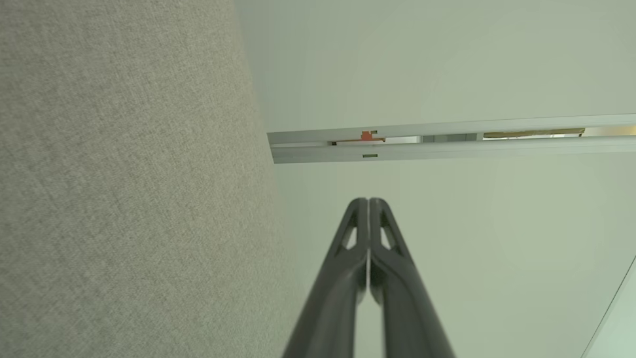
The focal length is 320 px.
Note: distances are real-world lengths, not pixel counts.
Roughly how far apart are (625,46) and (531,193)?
363mm

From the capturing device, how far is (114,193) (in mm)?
185

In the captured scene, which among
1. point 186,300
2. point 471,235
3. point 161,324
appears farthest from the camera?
point 471,235

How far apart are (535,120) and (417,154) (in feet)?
0.874

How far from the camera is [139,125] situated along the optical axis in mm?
205

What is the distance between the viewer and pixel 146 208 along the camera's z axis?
0.207 metres

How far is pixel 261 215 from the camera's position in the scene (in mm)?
378

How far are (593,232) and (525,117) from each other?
0.402 meters

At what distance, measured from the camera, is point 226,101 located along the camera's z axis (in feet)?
1.028

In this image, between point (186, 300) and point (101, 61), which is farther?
point (186, 300)

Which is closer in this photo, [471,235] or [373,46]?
[373,46]

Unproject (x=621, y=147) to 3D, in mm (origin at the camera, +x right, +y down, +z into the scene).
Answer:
(703, -75, 646)

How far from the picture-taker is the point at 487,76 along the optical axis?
2.049ft

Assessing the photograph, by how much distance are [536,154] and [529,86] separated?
17.5 cm

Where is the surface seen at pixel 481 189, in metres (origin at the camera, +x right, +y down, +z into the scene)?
(0.411, 0.025, 0.756)

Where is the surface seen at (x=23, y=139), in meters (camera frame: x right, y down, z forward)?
(-0.122, -0.017, 0.144)

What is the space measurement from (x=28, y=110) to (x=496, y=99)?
2.363 feet

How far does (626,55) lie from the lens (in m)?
0.556

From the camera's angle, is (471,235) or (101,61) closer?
(101,61)

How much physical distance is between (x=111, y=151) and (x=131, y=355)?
11.6 cm

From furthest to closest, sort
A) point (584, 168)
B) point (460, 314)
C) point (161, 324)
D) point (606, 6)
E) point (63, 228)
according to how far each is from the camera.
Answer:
point (460, 314)
point (584, 168)
point (606, 6)
point (161, 324)
point (63, 228)

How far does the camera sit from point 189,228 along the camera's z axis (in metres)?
0.246

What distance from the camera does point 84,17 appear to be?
0.174 meters
